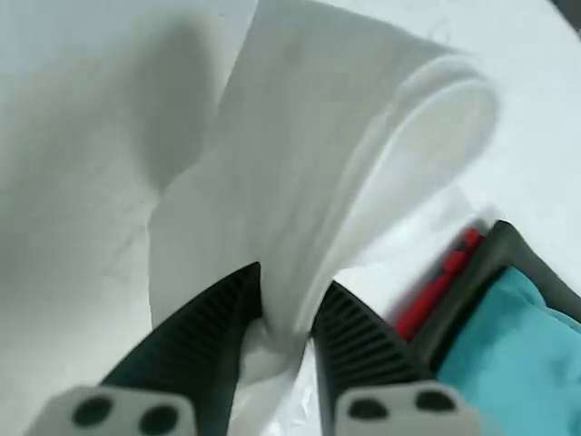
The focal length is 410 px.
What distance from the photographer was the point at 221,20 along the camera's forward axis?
0.244 m

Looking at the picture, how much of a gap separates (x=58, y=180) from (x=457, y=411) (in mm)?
240

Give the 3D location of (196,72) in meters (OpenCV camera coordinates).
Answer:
(-0.062, -0.087, 0.245)

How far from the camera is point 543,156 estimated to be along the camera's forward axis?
292 millimetres

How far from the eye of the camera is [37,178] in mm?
234

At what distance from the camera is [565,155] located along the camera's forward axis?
29.5 cm

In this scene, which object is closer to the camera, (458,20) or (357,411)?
(357,411)

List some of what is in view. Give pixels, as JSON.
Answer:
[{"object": "white shirt", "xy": [336, 173]}]

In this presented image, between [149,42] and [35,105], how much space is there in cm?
7.3

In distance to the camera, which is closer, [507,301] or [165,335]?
[165,335]

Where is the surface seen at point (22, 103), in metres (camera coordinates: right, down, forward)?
(-0.155, -0.065, 0.229)

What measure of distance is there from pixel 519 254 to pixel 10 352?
0.330 m

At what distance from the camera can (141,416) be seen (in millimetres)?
72

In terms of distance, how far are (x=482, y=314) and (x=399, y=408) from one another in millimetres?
224

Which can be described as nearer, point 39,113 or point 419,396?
point 419,396

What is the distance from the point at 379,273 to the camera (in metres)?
0.279

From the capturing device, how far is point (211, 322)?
0.103 meters

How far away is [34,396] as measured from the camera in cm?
24.3
